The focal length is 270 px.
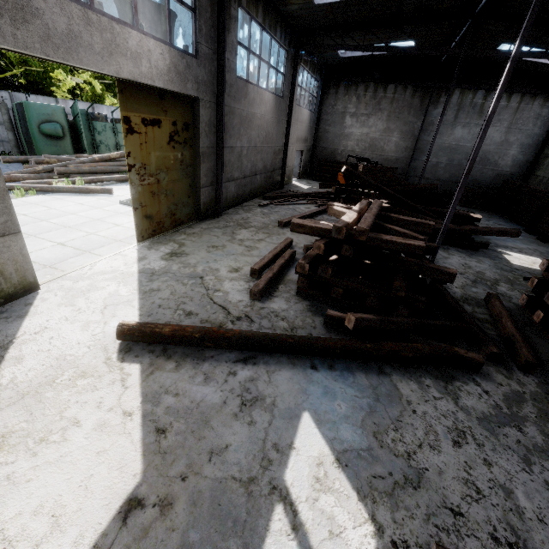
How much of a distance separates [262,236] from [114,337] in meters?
5.91

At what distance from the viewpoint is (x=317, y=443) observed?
3270 millimetres

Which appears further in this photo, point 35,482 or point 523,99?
point 523,99

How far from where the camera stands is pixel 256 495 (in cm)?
274

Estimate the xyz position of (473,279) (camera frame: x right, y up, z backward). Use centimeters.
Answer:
(590, -14, -812)

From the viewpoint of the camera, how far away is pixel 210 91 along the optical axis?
346 inches

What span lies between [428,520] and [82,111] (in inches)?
973

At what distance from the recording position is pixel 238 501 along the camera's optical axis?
2684 millimetres

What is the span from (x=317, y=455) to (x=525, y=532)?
2085mm

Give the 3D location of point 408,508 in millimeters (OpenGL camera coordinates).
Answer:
(1363, -2373, -2787)

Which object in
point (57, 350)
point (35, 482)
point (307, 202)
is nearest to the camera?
point (35, 482)

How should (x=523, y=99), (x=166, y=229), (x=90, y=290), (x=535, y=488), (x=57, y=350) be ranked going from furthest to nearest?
1. (x=523, y=99)
2. (x=166, y=229)
3. (x=90, y=290)
4. (x=57, y=350)
5. (x=535, y=488)

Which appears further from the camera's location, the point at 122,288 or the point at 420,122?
the point at 420,122

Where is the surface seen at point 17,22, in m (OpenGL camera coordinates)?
(-3.85, 3.78, -4.12)

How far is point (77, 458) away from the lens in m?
2.86

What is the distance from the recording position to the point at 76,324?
4621 mm

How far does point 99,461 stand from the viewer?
2861mm

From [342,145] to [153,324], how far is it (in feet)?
75.9

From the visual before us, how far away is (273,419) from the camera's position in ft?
11.4

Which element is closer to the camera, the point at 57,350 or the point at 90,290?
the point at 57,350

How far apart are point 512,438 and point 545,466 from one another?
359mm

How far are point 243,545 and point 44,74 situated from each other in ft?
97.7

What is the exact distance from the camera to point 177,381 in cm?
384
